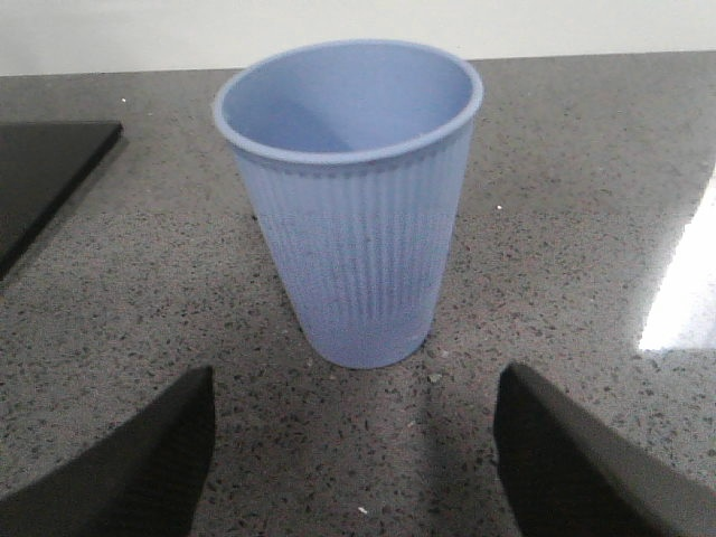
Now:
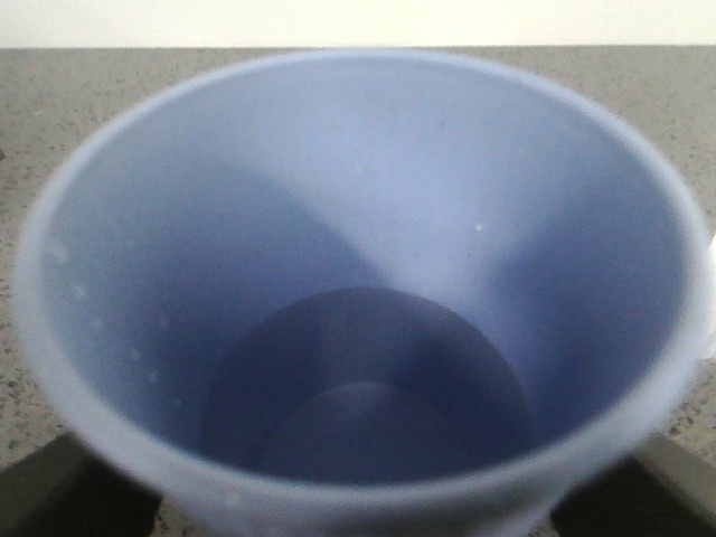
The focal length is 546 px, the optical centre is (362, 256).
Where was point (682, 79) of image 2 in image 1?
[637, 74]
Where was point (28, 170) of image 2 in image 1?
[148, 149]
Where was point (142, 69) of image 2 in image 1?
[222, 83]
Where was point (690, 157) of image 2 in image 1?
[628, 127]
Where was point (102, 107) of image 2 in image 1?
[194, 109]
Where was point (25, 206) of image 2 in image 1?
[147, 170]
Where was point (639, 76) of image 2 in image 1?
[601, 73]
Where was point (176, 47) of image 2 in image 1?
[246, 67]
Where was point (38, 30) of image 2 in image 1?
[146, 58]
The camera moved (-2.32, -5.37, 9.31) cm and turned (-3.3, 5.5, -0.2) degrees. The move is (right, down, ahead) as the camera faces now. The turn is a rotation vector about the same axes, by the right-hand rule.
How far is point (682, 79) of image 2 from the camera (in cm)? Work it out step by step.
Match in image 1: (637, 74)
Lens distortion: small
Without the rotation = (637, 74) rotated by (3.3, -5.5, 0.2) degrees = (580, 48)
Parallax in x = 580 - 682 = -102 px
Pixels from centre = 580 - 362 = 218 px
Depth = (focal length * move right - pixels from centre * move ahead) / parallax = (546 * (-2.32) - 218 * 9.31) / (-102) = (-1266.72 - 2029.58) / (-102) = -3296.3 / (-102) = 32.3 cm
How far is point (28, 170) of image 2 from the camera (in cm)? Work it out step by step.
Match in image 1: (148, 149)
Lens distortion: small
Without the rotation = (148, 149) rotated by (3.3, -5.5, 0.2) degrees = (82, 109)
Parallax in y = 109 - 170 = -61 px
Pixels from centre = 109 - 256 = -147 px
Depth = (focal length * move down - pixels from centre * move ahead) / parallax = (546 * (-5.37) - (-147) * 9.31) / (-61) = (-2932.02 - (-1368.57)) / (-61) = -1563.45 / (-61) = 25.6 cm
